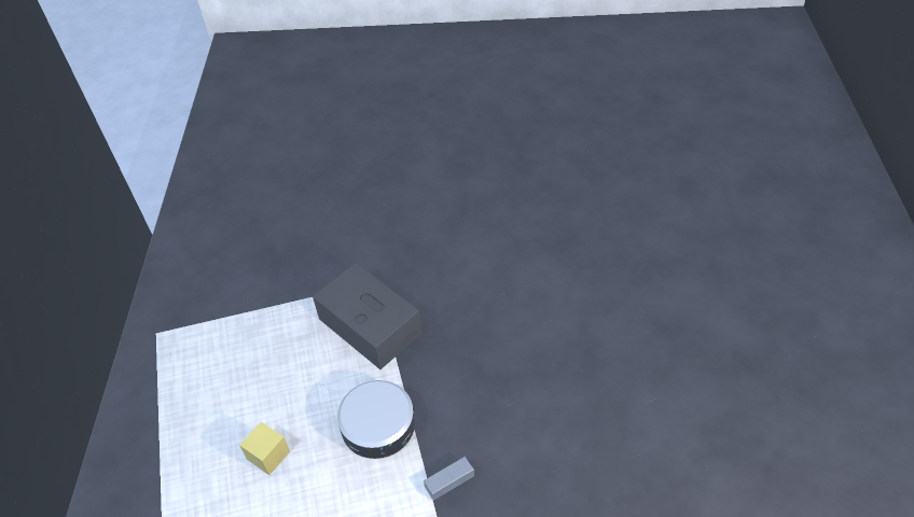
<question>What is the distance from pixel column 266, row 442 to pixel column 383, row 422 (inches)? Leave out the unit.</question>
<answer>5.0</answer>
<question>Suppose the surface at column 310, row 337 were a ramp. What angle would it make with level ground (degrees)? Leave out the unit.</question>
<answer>0</answer>
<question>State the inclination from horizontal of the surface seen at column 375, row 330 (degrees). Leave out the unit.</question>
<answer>0</answer>
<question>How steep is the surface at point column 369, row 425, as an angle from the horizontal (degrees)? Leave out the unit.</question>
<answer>0</answer>
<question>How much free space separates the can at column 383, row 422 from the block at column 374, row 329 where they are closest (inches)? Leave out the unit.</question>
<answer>1.3</answer>
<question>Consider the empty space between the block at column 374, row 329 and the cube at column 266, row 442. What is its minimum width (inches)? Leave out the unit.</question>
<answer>5.6</answer>
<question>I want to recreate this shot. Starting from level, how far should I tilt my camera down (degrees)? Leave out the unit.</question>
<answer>50</answer>
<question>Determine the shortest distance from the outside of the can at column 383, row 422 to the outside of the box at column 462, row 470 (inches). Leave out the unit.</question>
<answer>2.0</answer>
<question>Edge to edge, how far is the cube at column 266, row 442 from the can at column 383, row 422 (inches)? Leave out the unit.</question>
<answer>2.4</answer>
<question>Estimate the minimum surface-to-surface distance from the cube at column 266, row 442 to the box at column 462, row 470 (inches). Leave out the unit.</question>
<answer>6.3</answer>
